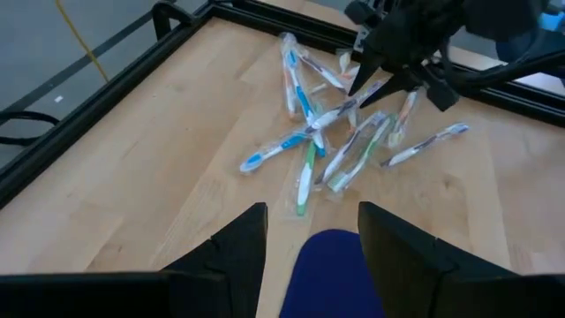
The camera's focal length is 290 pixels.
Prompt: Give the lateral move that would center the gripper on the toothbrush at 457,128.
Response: 258 mm to the right

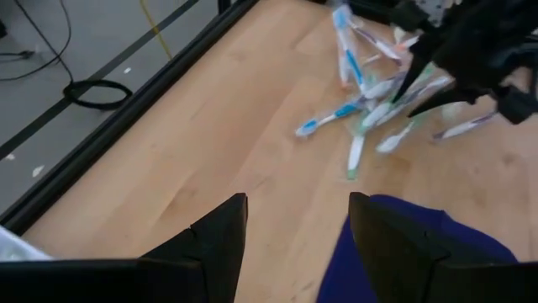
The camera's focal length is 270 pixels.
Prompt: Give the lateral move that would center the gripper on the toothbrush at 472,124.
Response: 266 mm to the right

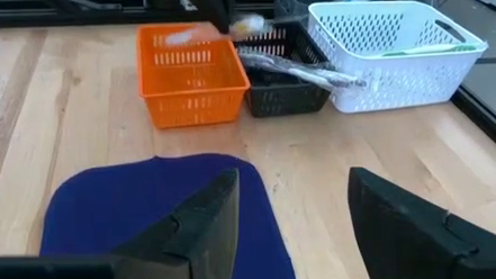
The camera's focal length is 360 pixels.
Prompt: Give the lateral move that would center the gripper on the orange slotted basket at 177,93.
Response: 90 mm to the left

